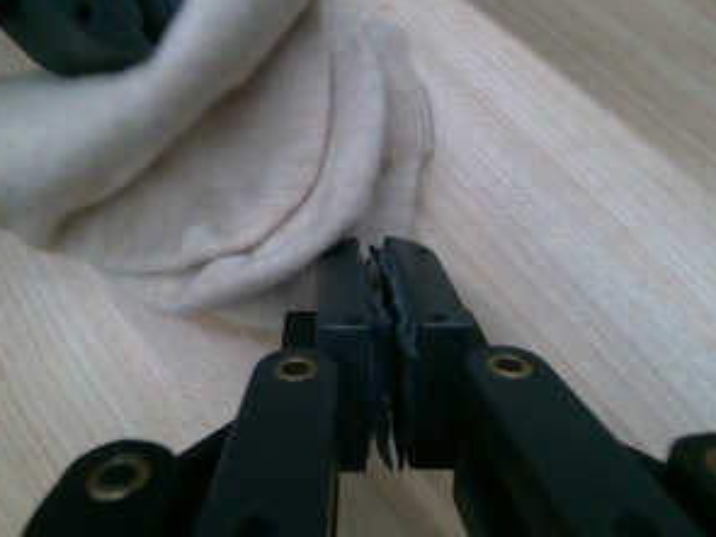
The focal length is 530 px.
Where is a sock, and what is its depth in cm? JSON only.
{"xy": [214, 183], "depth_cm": 9.2}
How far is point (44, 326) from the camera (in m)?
0.121
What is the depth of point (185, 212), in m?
0.092
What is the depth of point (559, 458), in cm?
4.9
